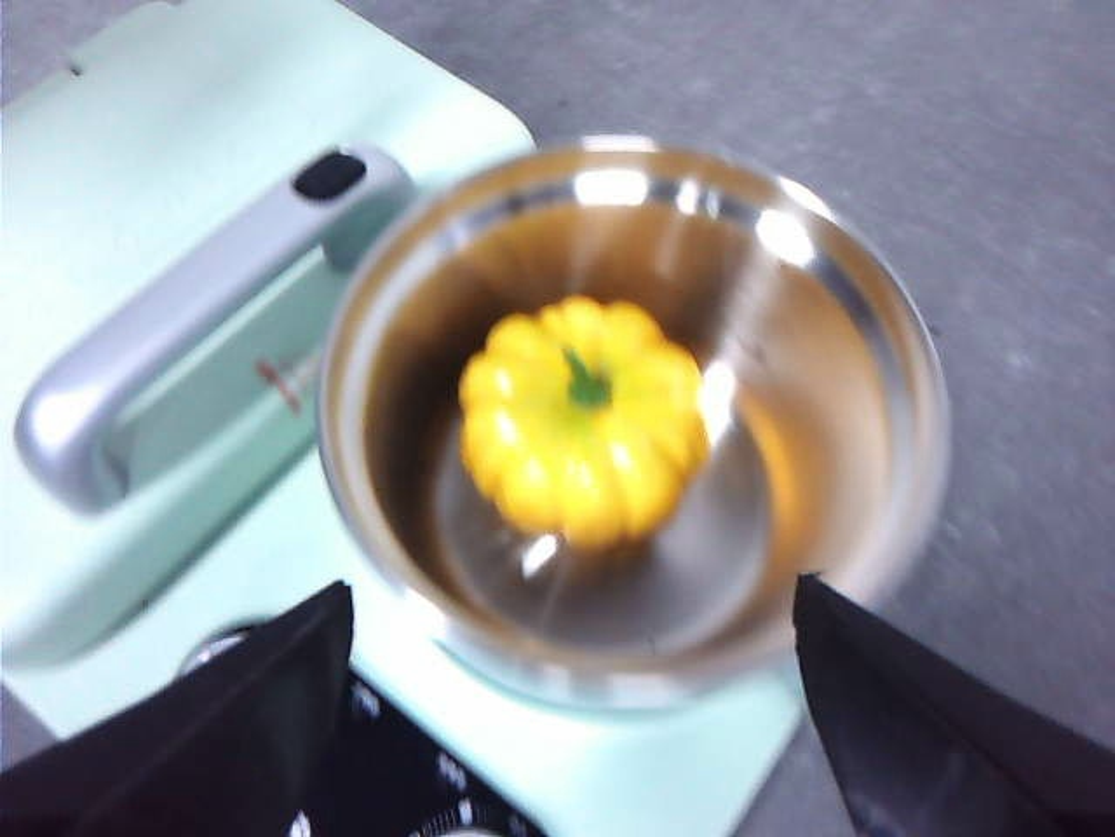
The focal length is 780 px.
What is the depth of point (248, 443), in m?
0.248
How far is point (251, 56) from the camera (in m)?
0.308
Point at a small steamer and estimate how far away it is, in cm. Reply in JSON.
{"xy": [819, 436], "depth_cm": 23.9}
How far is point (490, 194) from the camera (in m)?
0.225
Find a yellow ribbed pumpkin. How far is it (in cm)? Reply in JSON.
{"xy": [584, 419], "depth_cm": 23.0}
